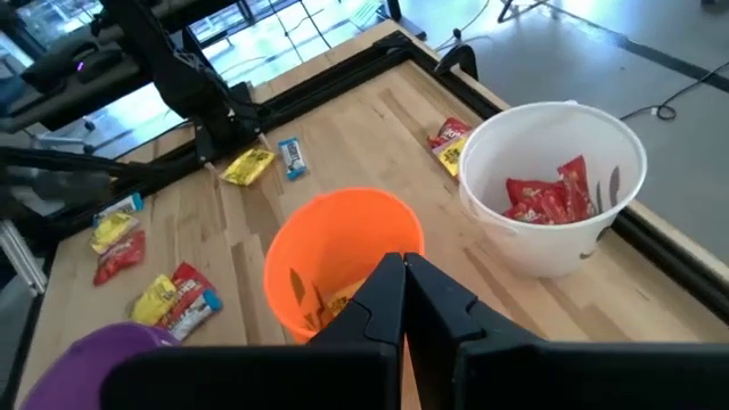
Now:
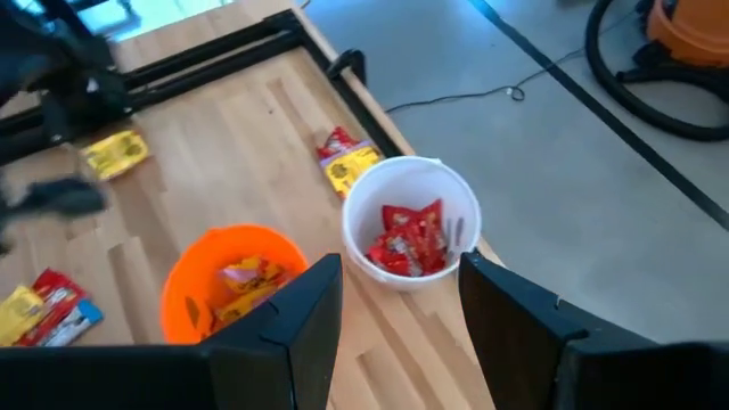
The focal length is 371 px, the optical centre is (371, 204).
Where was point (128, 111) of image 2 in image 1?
[257, 131]
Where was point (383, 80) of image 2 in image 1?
hidden
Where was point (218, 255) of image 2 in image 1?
[325, 225]
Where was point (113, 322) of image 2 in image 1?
[230, 313]
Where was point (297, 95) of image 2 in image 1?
[406, 98]
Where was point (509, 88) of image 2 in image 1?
[654, 108]
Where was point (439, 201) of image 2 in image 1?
[580, 157]
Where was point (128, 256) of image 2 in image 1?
[247, 251]
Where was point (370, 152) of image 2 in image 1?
hidden
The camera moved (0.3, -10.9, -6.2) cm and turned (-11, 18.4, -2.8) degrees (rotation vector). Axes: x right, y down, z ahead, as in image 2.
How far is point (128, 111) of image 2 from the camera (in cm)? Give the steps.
Match in image 1: (257, 131)
Lens distortion: small
Without the rotation = (257, 131) rotated by (11, -18.4, 2.8) degrees = (99, 21)
Disparity in y = 21 - 111 = -90 px
Pixels from centre = 21 - 204 = -183 px
Depth = (focal length * move down - pixels from centre * move ahead) / disparity = (371 * (-10.9) - (-183) * (-6.2)) / (-90) = (-4043.9 - 1134.6) / (-90) = -5178.5 / (-90) = 57.5 cm
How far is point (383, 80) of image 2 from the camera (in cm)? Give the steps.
Match in image 1: hidden, so can't triangulate
Depth by eye: about 180.4 cm
